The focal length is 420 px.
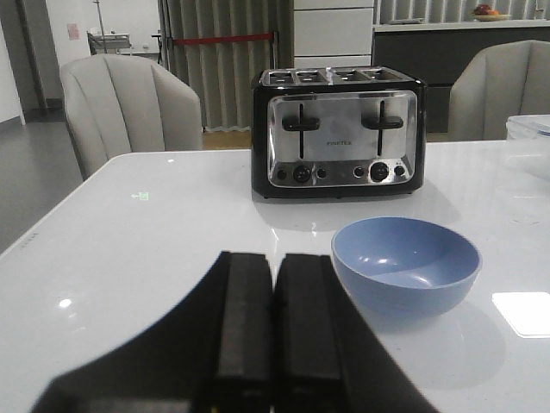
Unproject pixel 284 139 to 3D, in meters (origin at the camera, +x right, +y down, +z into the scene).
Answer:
(0.014, -0.098, 0.610)

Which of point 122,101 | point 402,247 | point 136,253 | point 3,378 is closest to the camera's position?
point 3,378

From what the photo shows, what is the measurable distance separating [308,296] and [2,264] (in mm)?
533

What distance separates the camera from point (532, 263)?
47.5cm

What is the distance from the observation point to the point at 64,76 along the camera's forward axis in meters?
1.374

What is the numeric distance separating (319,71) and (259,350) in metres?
0.711

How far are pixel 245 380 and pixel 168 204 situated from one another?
1.989 feet

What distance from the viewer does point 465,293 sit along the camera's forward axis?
1.189 feet

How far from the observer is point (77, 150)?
4.457 ft

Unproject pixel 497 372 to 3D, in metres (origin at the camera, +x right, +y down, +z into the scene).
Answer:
(0.173, 0.128, 0.337)

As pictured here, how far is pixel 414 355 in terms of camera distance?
35.5 cm

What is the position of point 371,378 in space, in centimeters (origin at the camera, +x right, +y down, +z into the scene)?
(1.6, 2.9, 7.2)

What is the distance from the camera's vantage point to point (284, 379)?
74mm

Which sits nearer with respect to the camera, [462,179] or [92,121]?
[462,179]

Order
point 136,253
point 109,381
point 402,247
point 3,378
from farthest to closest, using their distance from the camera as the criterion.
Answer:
point 136,253
point 402,247
point 3,378
point 109,381

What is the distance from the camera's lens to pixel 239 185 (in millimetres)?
719

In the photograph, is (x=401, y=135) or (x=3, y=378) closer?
(x=3, y=378)

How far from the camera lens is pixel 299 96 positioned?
58.3 centimetres

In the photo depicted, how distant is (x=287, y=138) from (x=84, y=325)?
13.90 inches

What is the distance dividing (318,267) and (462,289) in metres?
0.288

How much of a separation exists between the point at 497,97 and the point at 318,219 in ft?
4.357

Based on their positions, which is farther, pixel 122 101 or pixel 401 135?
pixel 122 101

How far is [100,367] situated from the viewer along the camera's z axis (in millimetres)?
67
